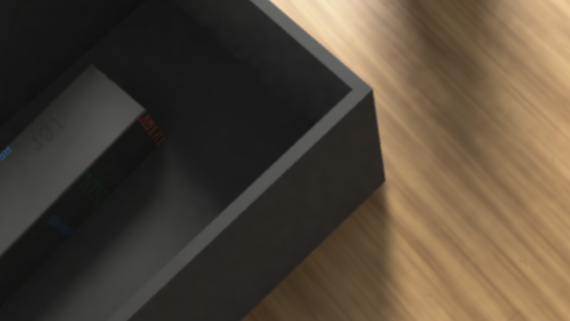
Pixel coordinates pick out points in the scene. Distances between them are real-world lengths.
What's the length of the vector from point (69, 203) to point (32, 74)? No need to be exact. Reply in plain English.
The vector from point (69, 203) to point (32, 74) has a length of 93 mm.

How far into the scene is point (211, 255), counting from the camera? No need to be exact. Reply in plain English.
In this image, the depth of point (211, 255) is roughly 406 mm.

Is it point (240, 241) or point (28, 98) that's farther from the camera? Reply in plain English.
In this photo, of point (240, 241) and point (28, 98), the more distant one is point (28, 98).

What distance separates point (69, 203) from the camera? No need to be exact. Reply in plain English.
The z-distance from the camera to point (69, 203) is 508 mm.

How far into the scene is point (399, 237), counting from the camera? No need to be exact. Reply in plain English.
The range from the camera to point (399, 237) is 507 mm.

